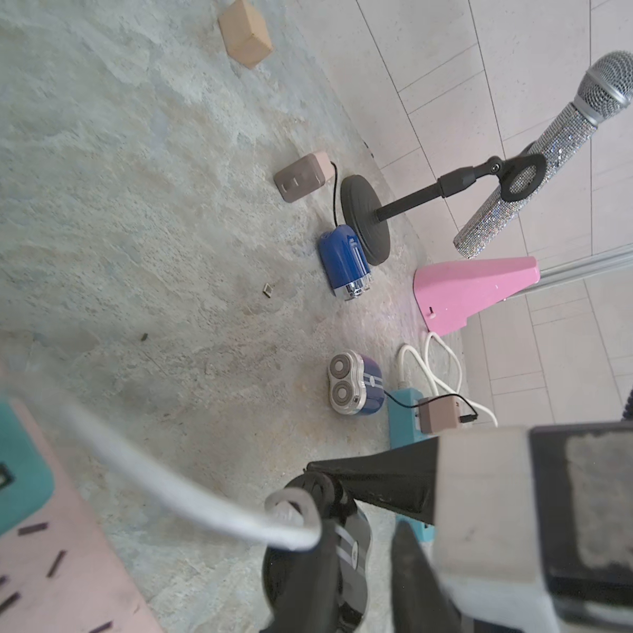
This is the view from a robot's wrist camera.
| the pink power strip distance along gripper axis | 0.5 inches |
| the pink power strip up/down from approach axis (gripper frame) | down 1.7 inches |
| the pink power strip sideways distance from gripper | left 4.5 inches |
